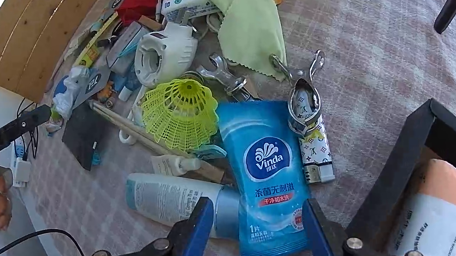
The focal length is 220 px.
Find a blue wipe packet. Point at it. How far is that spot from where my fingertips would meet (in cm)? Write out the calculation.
Where the fingertips would meet: pixel (258, 205), depth ≈ 12.9 cm
Blue wipe packet: pixel (260, 145), depth ≈ 16.2 cm
Forward = object depth − fingertip depth = 16.2 − 12.9 = 3.3 cm
Right of the fingertips ≈ 0.2 cm
Down from the fingertips ≈ -3.7 cm
Straight-line distance = √(forward² + right² + down²) = √(3.3² + 0.2² + (-3.7)²) = 5.0 cm
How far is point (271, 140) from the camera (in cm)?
16.5
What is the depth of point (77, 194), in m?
0.24
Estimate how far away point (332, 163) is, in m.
0.17
